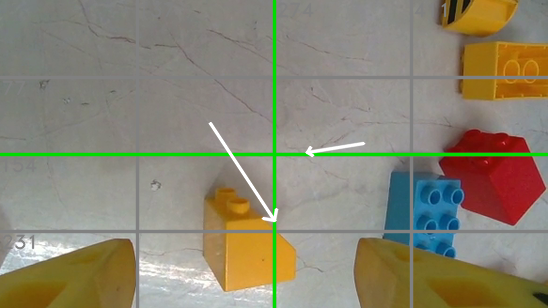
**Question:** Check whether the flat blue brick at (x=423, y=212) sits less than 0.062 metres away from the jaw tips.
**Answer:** No.

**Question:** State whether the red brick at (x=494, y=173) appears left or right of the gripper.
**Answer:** right

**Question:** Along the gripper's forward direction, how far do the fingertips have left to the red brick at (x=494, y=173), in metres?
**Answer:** 0.090

